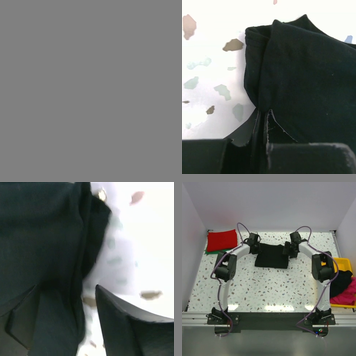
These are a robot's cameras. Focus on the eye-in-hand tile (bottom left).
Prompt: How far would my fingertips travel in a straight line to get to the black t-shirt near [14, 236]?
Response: That's about 7.3cm.

